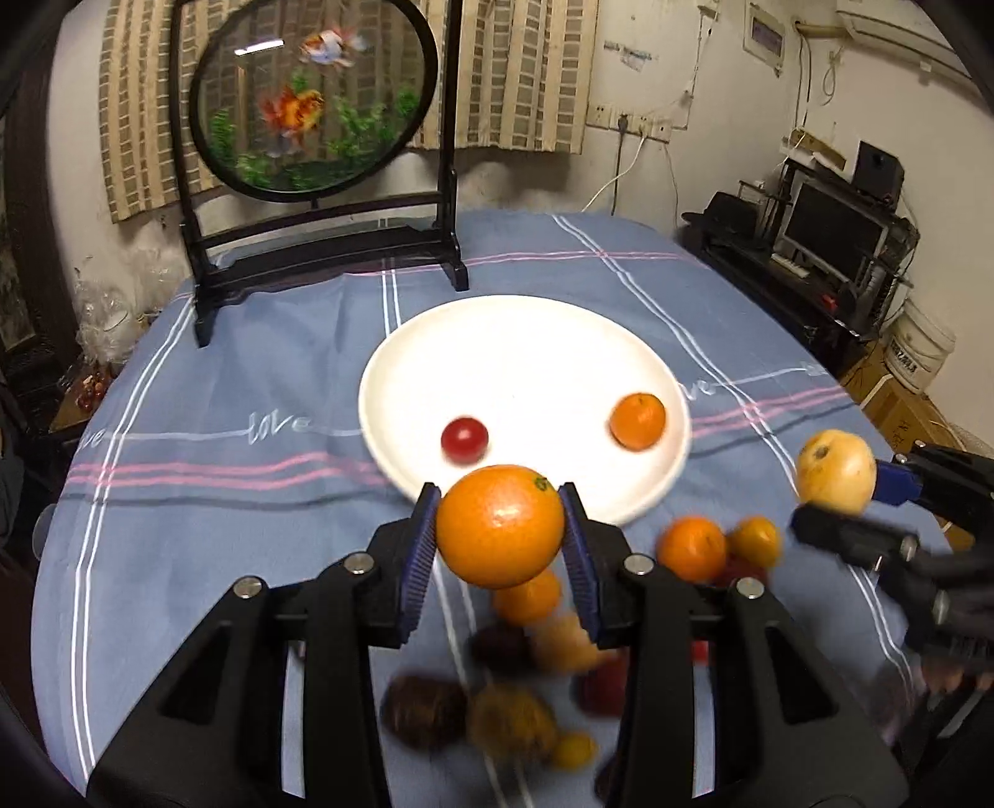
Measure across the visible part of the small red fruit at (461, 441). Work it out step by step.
Physical size ≈ 3.2 cm
Edges: (440, 441), (488, 441)
Apparent size = 488 − 440 = 48 px
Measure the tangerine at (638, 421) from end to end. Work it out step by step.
Physical size ≈ 4.5 cm
Edges: (622, 446), (655, 396)
Apparent size = √((655 − 622)² + (446 − 396)²) = 60 px
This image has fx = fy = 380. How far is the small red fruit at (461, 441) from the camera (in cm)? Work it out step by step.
Distance = focal length × physical size ÷ apparent size = 380 × 3.2 ÷ 48 = 25.3 cm
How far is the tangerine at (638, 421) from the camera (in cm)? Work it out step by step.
Distance = focal length × physical size ÷ apparent size = 380 × 4.5 ÷ 60 = 28.5 cm
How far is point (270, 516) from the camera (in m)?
0.219
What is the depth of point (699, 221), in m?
1.090
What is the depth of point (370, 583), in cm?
7.2
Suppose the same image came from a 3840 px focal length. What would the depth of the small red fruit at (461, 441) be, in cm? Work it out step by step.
Distance = focal length × physical size ÷ apparent size = 3840 × 3.2 ÷ 48 = 256.0 cm
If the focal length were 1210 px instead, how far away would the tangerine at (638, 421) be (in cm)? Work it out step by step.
Distance = focal length × physical size ÷ apparent size = 1210 × 4.5 ÷ 60 = 90.8 cm
